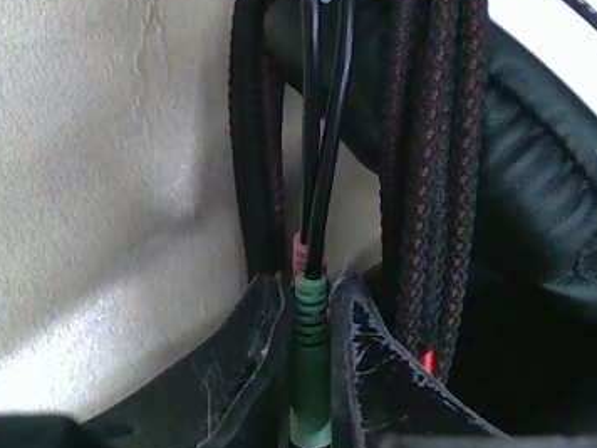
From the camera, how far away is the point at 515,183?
11.8 cm

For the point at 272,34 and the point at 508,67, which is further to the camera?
the point at 272,34

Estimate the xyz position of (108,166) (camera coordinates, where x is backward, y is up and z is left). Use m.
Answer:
(-0.168, 0.013, 0.043)

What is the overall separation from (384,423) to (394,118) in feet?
0.177

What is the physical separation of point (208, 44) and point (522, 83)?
0.087 meters

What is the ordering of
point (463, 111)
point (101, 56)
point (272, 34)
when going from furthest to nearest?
point (101, 56), point (272, 34), point (463, 111)

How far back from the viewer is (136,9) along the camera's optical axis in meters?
0.164

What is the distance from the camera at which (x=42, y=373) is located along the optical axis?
0.557 ft

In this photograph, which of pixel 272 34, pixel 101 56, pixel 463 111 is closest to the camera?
pixel 463 111

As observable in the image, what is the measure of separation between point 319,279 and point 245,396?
43 mm

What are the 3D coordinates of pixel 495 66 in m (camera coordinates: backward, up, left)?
(-0.113, 0.026, -0.032)

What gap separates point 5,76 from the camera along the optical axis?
0.499ft

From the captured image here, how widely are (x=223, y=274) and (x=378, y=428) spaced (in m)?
0.118

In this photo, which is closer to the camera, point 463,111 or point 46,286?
point 463,111

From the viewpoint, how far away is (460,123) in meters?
0.112

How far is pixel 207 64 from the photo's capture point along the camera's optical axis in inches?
6.91

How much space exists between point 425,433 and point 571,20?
0.076 m

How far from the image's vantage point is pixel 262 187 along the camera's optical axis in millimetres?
152

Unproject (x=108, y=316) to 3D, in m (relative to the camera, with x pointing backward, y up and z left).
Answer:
(-0.175, -0.021, 0.044)

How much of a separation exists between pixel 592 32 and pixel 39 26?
111mm

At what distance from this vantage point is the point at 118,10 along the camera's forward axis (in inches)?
6.36

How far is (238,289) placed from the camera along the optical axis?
0.194m

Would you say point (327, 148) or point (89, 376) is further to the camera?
point (89, 376)
